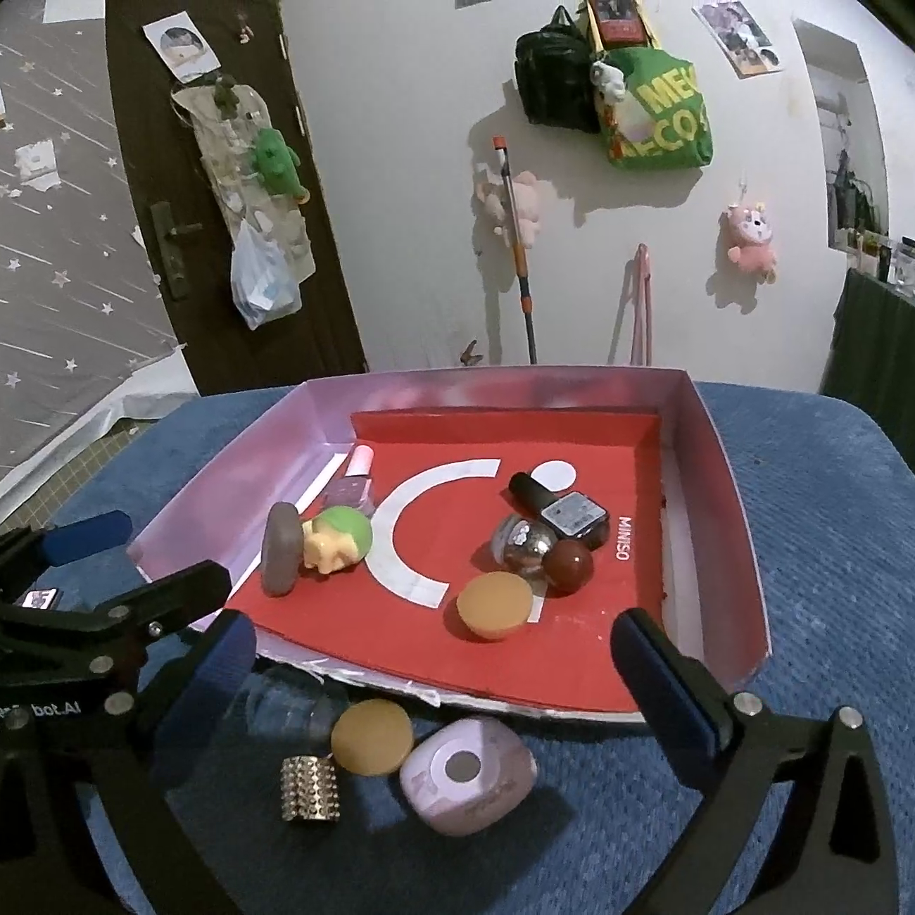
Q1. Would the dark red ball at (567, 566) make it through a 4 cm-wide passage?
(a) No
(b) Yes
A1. b

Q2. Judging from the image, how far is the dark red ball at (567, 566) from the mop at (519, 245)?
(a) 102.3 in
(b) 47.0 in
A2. b

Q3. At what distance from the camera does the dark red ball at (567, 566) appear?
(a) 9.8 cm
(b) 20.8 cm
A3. b

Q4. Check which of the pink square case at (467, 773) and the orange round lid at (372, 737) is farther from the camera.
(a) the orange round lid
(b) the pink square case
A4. a

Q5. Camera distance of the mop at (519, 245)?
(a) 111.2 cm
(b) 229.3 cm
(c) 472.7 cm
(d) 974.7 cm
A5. a

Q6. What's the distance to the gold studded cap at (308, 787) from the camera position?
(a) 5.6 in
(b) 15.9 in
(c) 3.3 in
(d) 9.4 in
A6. a

